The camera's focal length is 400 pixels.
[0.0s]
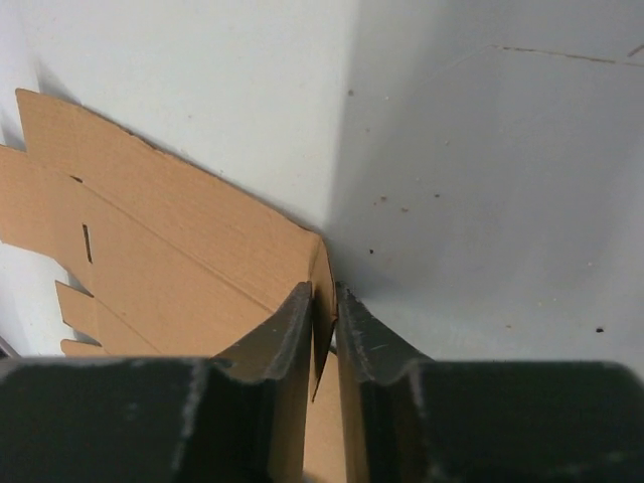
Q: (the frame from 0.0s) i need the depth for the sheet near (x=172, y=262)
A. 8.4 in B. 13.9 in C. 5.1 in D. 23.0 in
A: A
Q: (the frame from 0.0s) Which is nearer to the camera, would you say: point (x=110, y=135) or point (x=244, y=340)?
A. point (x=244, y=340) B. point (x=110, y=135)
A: A
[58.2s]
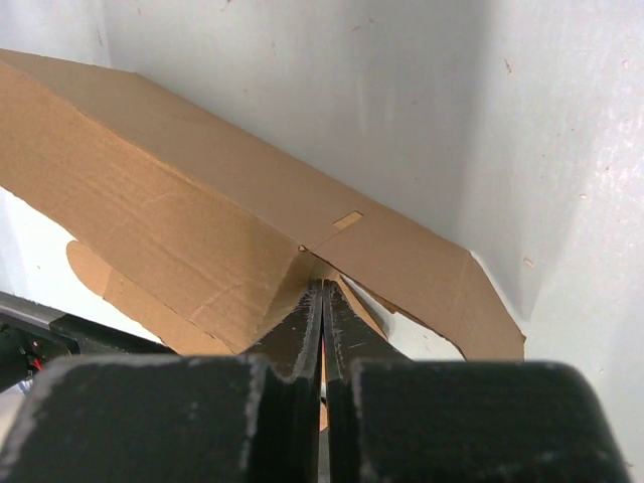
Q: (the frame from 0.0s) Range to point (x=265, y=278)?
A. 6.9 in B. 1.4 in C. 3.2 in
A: A
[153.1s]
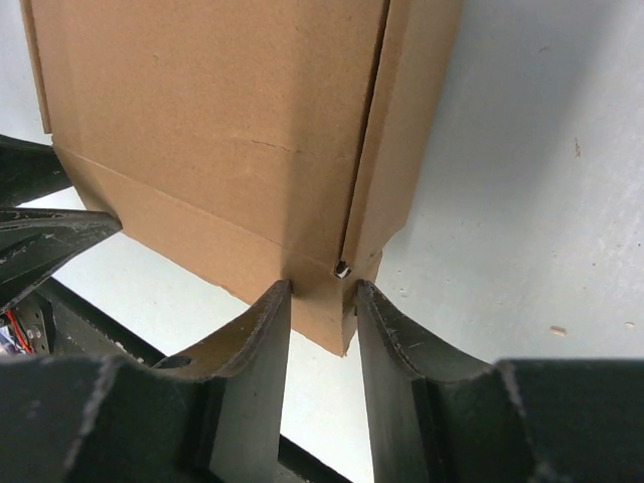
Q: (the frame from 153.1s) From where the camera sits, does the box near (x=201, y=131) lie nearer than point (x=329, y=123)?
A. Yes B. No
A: B
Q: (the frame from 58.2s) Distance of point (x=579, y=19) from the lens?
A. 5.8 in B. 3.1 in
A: A
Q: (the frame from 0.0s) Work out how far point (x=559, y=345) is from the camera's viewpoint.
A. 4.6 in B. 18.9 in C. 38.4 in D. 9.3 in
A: A
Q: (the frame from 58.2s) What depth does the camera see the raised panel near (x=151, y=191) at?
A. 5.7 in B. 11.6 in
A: A
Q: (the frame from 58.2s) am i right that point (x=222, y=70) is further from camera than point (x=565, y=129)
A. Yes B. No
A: A
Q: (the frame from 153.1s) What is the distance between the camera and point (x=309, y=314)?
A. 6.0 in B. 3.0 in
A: A
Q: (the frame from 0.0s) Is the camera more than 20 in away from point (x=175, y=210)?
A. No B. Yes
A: A
